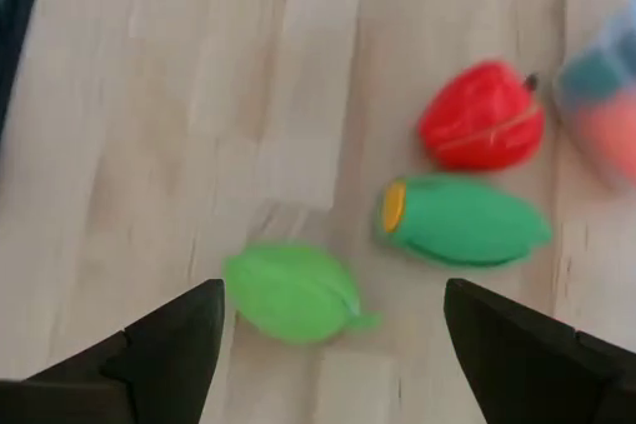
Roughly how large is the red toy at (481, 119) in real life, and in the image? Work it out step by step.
Real span ≈ 5.4 cm
Endpoints: (460, 75), (505, 167)
Apparent span = sqrt((505 - 460)^2 + (167 - 75)^2) = 102 px
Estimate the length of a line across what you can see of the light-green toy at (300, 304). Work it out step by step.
Real span ≈ 4.8 cm
Endpoints: (300, 244), (300, 343)
Apparent span = 343 - 244 = 99 px
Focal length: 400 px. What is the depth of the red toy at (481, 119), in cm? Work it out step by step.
Distance from the camera = focal length * real span / apparent span = 400 * 5.4 / 102 = 21.2 cm
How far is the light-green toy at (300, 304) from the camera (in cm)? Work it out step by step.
Distance from the camera = focal length * real span / apparent span = 400 * 4.8 / 99 = 19.4 cm
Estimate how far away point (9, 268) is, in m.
0.225
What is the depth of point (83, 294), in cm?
22.5
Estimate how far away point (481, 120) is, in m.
0.201
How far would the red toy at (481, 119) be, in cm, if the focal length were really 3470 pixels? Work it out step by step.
Distance from the camera = focal length * real span / apparent span = 3470 * 5.4 / 102 = 183.7 cm
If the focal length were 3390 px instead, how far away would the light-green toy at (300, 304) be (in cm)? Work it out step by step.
Distance from the camera = focal length * real span / apparent span = 3390 * 4.8 / 99 = 164.4 cm
